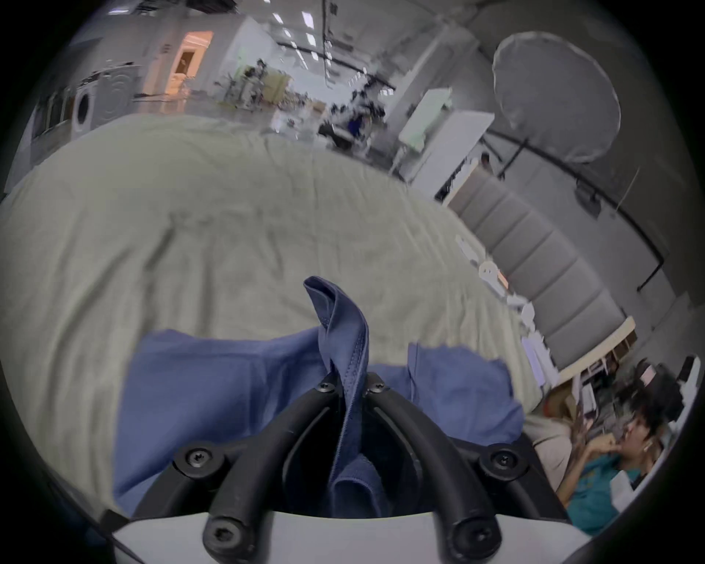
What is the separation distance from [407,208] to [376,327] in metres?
0.56

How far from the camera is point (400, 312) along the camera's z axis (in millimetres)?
290

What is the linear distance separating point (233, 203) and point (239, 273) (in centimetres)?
14.5

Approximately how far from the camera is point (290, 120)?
3.75 m

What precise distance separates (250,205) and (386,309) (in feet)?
0.85

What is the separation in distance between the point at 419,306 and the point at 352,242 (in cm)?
15.4

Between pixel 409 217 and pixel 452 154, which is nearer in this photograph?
pixel 409 217

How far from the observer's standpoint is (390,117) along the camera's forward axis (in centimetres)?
436.9

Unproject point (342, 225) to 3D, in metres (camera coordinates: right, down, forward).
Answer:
(-0.020, -0.106, 0.378)

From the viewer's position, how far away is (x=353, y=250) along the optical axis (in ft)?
1.11

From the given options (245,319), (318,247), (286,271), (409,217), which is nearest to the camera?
(245,319)

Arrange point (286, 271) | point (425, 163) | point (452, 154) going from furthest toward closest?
point (425, 163) > point (452, 154) > point (286, 271)

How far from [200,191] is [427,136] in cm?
426.7

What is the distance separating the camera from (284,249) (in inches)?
10.27

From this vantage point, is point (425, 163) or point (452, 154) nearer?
point (452, 154)

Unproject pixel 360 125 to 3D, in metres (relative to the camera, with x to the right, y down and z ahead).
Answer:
(0.151, -3.215, 3.471)

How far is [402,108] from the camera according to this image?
4.19 metres

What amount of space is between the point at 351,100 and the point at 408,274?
13.409ft

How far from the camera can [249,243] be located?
0.24 metres

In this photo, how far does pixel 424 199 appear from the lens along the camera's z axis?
95.9 centimetres

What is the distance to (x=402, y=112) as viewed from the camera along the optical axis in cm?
425.4

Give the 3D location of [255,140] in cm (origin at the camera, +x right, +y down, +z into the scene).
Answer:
(-31.1, -45.5, 52.1)
